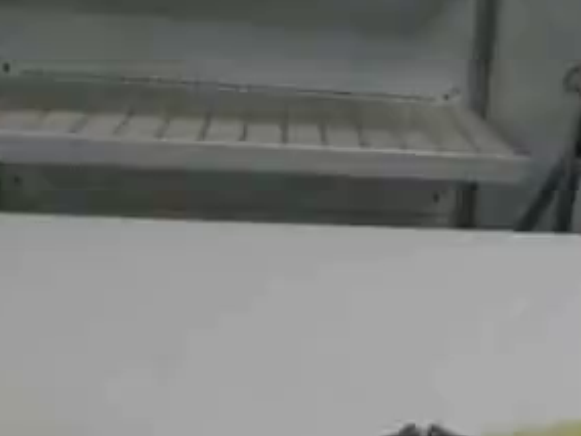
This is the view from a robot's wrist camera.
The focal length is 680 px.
Measured in 3D, the distance from the spot at (x=119, y=111) to the spot at (x=185, y=129) is 0.129 metres.
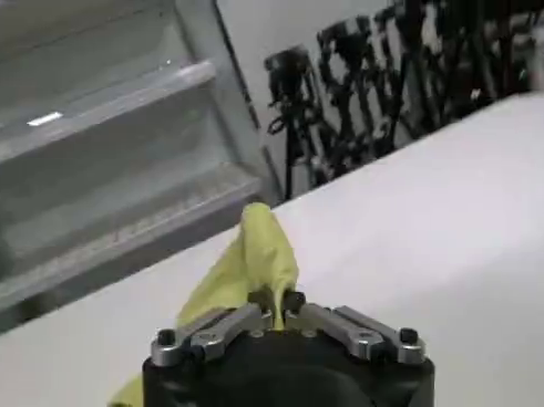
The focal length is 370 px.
Measured in 3D, the distance from the spot at (x=470, y=214) to the spot at (x=365, y=101) is 0.993 metres.
